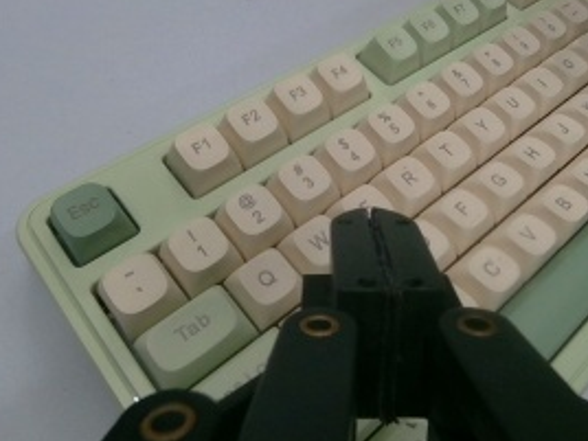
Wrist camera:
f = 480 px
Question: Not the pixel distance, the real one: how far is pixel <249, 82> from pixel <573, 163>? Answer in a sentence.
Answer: The distance from pixel <249, 82> to pixel <573, 163> is 14.0 cm.

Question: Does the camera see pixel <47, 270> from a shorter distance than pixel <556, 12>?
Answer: yep

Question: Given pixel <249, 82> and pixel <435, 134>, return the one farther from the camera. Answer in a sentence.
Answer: Out of pixel <249, 82> and pixel <435, 134>, the one further from the camera is pixel <249, 82>.

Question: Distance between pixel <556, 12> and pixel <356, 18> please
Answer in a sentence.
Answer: As the crow flies, pixel <556, 12> to pixel <356, 18> is 9.6 cm.

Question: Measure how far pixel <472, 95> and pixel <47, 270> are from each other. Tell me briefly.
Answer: Straight-line distance, pixel <472, 95> to pixel <47, 270>: 15.1 cm.

